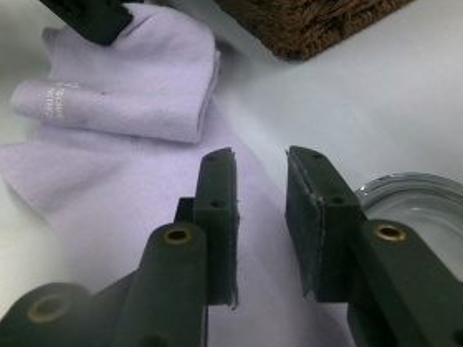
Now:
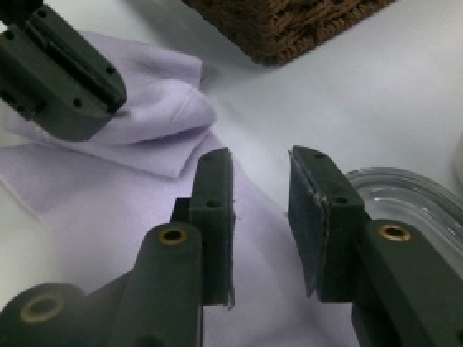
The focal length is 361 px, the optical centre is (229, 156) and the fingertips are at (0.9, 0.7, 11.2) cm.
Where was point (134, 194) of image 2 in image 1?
[145, 191]
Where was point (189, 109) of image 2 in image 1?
[207, 106]
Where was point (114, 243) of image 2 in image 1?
[121, 242]
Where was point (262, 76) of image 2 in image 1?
[283, 72]
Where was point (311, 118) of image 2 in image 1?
[337, 117]
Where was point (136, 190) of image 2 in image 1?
[147, 187]
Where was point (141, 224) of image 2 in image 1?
[151, 222]
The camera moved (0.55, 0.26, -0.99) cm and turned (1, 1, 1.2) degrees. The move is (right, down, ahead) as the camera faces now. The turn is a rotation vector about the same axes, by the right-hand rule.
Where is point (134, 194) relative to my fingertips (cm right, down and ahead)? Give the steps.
In image 1: (145, 191)
Lens distortion: small
Without the rotation = (145, 191) rotated by (-1, -1, -1.2) degrees = (139, 199)
Parallax in x = 139 - 134 = 5 px, too small to triangulate
Depth by eye ≈ 15.2 cm
Right of the camera = (x - centre x) · depth / focal length = (134 - 229) · 15.2 / 361 = -4.0 cm
Down from the camera = (y - centre y) · depth / focal length = (194 - 156) · 15.2 / 361 = 1.6 cm
Offset = (right, down, depth) - fingertips = (-4.0, 1.6, 15.2) - (0.9, 0.7, 11.2) = (-4.9, 0.9, 4.0) cm
Is that point where the fingertips would close? no
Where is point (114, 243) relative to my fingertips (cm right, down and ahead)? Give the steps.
In image 1: (121, 242)
Lens distortion: small
Without the rotation = (121, 242) rotated by (-1, -1, -1.2) degrees = (116, 252)
Parallax in y = 252 - 243 = 9 px, too small to triangulate
Depth by eye ≈ 14.0 cm
Right of the camera = (x - centre x) · depth / focal length = (114 - 229) · 14.0 / 361 = -4.5 cm
Down from the camera = (y - centre y) · depth / focal length = (243 - 156) · 14.0 / 361 = 3.4 cm
Offset = (right, down, depth) - fingertips = (-4.5, 3.4, 14.0) - (0.9, 0.7, 11.2) = (-5.4, 2.7, 2.8) cm
Is that point where the fingertips would close? no
